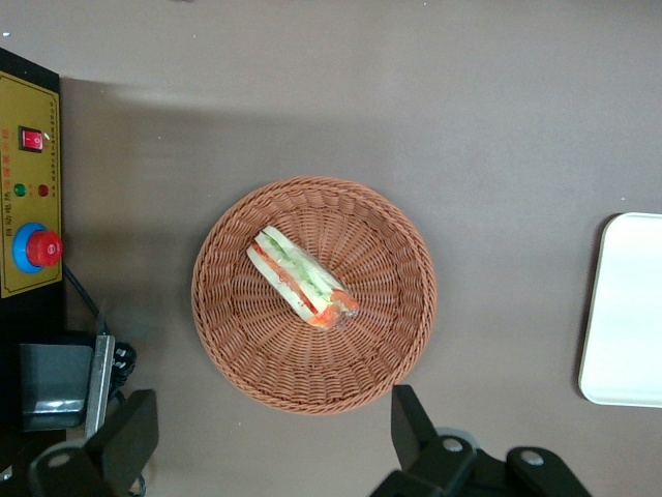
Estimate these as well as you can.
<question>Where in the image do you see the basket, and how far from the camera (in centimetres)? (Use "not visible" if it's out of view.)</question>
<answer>(239, 351), 51.7 cm</answer>
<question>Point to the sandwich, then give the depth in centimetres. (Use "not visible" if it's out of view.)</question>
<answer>(302, 279), 43.1 cm</answer>
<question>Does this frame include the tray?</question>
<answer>yes</answer>
